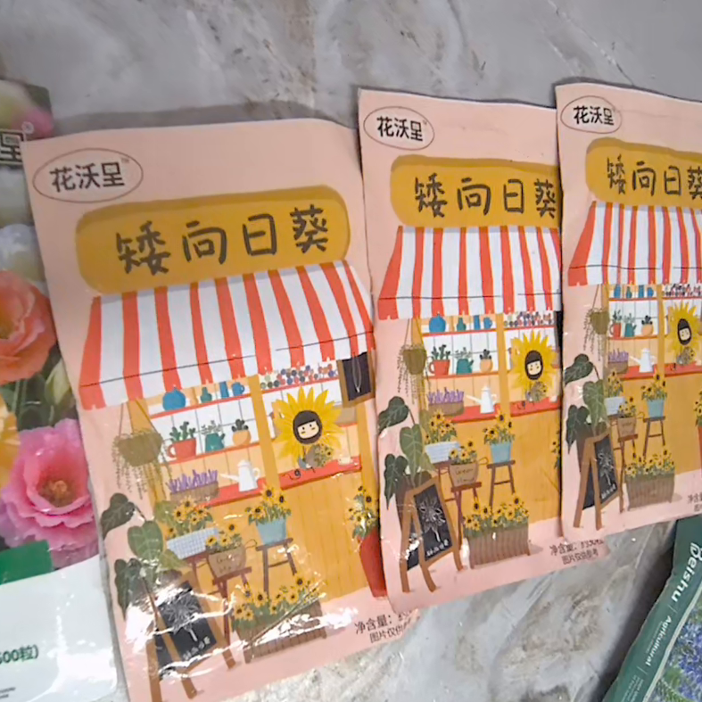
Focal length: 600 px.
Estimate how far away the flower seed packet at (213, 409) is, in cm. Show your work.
Actual span ≈ 9.8 cm
Endpoints: (85, 435), (372, 379)
Span in the image = sqrt((372 - 85)^2 + (435 - 379)^2) = 292 px
Depth = focal length * actual span / span in the image = 600 * 9.8 / 292 = 20.1 cm
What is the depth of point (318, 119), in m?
0.200
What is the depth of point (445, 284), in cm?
22.1
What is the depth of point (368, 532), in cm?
21.7
